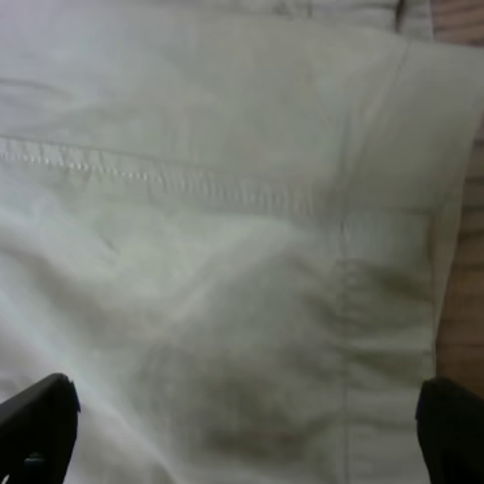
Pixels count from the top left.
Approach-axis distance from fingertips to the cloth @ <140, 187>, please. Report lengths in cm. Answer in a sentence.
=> That'd be 9.6 centimetres.
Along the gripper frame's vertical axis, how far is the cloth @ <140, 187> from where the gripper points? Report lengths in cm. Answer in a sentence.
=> Jog 1.8 centimetres up.
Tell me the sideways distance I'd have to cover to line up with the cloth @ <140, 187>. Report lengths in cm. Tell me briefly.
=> Maybe 4.3 centimetres to the left.
